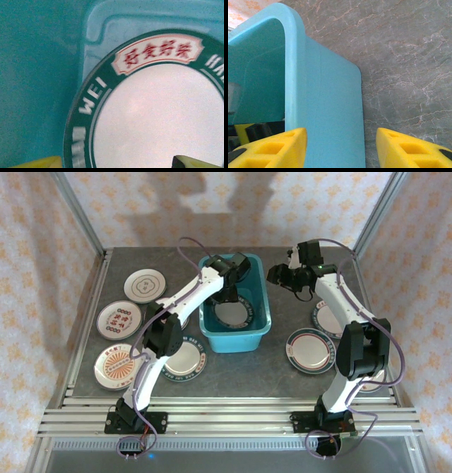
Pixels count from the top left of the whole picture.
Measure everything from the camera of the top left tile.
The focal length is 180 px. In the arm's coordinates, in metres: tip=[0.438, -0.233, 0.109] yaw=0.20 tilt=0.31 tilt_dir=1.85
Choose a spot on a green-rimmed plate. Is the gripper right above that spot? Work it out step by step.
Green-rimmed plate: pixel (164, 126)
Where the gripper would land: (117, 125)
Offset right in the picture ≈ 0.044 m
Offset up in the picture ≈ -0.001 m
Picture right, in the arm's axes = (cos(yaw), sin(yaw)) = (cos(0.20), sin(0.20)) = (0.980, 0.199)
Picture up, in the arm's axes = (-sin(yaw), cos(yaw)) = (-0.199, 0.980)
Move = offset right × picture right + offset up × picture up = 0.044 × (0.980, 0.199) + (-0.001) × (-0.199, 0.980) = (0.043, 0.008) m
Target = tip + move = (0.438, -0.233) + (0.043, 0.008) = (0.481, -0.225) m
Length of the move = √(0.043² + 0.008²) = 0.044 m
Lined up (within 0.02 m)? 0.044 ≥ 0.02, so no
